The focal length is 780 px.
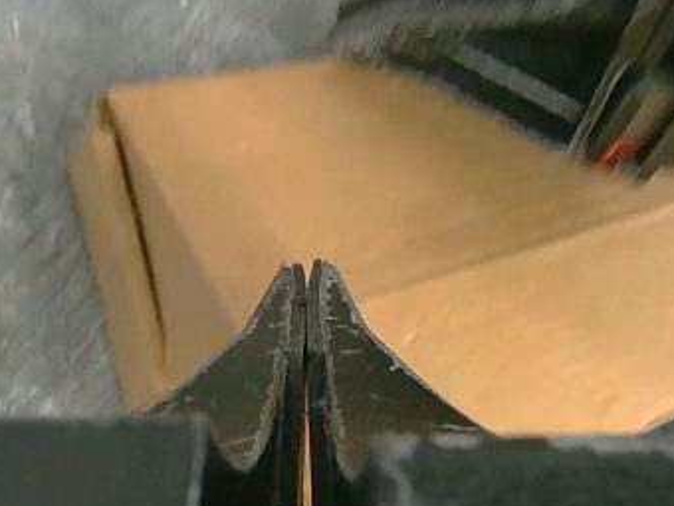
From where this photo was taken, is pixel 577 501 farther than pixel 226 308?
No

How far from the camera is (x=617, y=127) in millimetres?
198

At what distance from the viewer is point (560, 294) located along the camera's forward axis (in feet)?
0.667

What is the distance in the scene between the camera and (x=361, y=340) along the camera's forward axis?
0.106m

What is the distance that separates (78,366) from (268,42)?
13.6cm

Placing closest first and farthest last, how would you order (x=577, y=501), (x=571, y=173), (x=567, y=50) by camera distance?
(x=577, y=501)
(x=567, y=50)
(x=571, y=173)

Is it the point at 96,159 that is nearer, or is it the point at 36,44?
the point at 96,159

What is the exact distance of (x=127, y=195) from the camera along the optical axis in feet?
0.679

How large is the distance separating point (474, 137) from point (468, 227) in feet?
0.109

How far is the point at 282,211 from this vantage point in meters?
0.191

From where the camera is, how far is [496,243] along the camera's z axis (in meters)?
0.201

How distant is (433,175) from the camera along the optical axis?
209 millimetres

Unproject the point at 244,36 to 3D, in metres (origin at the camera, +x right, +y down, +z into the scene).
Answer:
(-0.035, -0.081, 0.286)

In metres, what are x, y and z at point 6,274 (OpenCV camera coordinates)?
(-0.103, 0.007, 0.240)

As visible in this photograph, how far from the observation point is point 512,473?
3.3cm

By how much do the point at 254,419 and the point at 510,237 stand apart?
13.7 centimetres

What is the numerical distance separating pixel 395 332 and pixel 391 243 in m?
0.024

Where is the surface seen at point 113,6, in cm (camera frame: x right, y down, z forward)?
(-7.8, -8.6, 26.3)

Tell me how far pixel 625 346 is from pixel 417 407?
0.139m

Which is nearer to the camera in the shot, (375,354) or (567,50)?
(375,354)

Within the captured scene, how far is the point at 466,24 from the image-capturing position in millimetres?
197

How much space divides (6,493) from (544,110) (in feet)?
0.677

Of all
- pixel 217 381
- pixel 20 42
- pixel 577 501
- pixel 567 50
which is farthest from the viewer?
pixel 20 42
